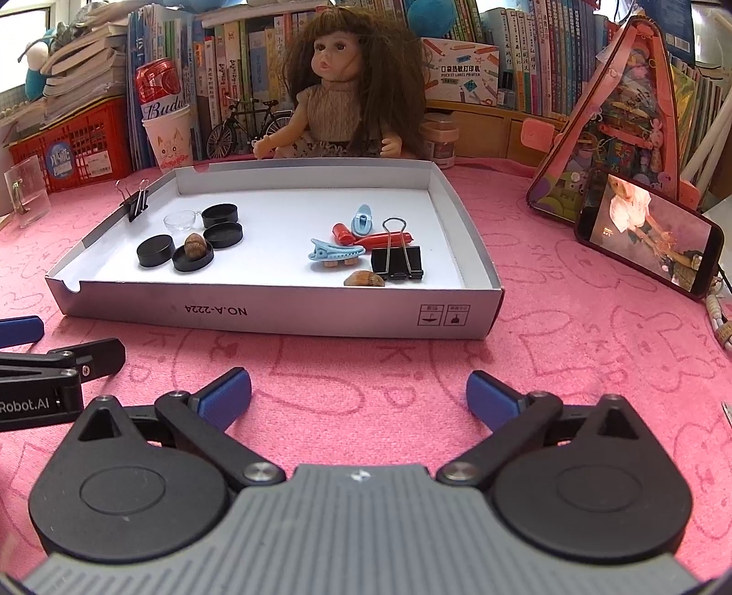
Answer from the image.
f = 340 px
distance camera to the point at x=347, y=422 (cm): 14
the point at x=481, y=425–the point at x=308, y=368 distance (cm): 9
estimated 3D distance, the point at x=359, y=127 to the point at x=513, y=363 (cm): 32
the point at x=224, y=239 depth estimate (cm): 25
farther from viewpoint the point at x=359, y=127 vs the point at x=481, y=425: point at x=359, y=127
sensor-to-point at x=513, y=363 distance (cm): 17
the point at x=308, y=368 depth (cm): 17
